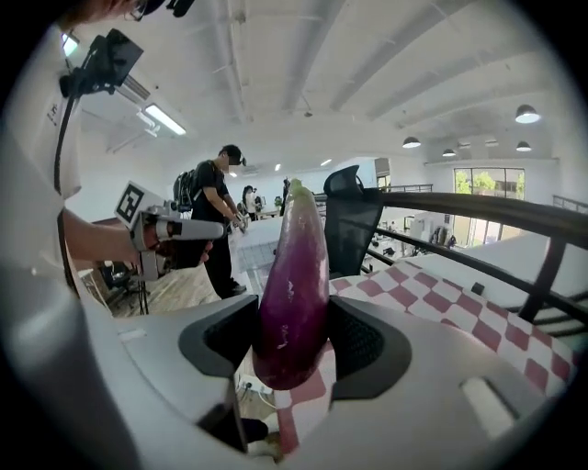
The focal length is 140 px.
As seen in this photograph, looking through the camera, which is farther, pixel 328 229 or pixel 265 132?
pixel 265 132

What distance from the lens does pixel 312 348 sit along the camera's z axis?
0.078m

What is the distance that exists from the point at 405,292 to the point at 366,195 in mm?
451

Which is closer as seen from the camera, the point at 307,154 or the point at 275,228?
the point at 275,228

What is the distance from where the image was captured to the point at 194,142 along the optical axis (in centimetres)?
317.6

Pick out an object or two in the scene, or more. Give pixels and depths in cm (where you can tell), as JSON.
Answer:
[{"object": "person", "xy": [216, 215]}, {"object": "upright eggplant", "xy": [294, 280], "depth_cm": 9.3}, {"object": "dark railing", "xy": [487, 213]}, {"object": "black office chair", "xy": [354, 226], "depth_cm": 70.4}, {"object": "table", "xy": [441, 307]}]

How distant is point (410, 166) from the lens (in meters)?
4.179

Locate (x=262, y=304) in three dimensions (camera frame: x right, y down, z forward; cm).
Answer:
(-2.3, 5.5, 9.4)

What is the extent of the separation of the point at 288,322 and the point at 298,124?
4.630 metres

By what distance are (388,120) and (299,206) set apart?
5.687 meters

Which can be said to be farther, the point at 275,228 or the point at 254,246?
the point at 275,228

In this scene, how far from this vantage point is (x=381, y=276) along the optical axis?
1.485 ft

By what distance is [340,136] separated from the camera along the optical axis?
149.49 inches

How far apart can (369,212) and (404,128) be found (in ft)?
18.784

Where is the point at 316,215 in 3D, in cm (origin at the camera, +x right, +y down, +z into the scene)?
(2.0, -1.3, 11.9)

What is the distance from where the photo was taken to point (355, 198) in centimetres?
69.1

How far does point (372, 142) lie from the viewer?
3968mm

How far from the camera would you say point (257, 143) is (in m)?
3.653
